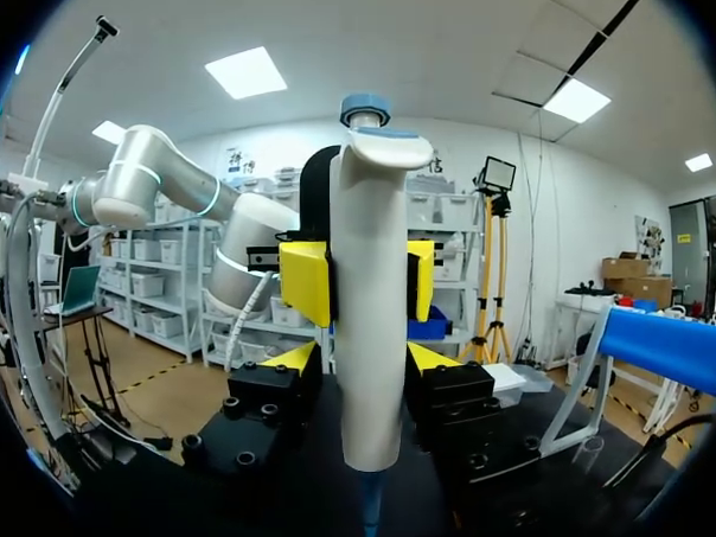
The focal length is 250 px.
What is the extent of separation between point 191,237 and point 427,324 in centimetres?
236.7

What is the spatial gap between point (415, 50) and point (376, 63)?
34.6 centimetres

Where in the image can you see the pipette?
(370, 275)

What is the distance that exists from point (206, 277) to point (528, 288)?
11.118 feet

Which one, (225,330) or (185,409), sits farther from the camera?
(225,330)

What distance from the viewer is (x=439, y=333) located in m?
1.686

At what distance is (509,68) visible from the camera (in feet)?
3.972

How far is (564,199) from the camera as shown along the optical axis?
2.109m

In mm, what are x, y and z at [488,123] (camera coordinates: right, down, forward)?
(1439, -1569, 2134)

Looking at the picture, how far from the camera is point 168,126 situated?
6.776 ft

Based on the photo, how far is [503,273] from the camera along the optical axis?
1.805 meters

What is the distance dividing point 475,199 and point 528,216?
39.96 inches

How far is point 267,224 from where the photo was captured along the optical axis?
1.011ft

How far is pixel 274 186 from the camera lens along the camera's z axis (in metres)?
1.916

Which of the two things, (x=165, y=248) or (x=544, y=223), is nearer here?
(x=165, y=248)

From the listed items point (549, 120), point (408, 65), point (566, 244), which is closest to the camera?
point (408, 65)

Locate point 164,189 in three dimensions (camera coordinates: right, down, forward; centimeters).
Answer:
(-39.5, -15.3, 37.6)

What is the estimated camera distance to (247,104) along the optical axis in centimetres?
200.3
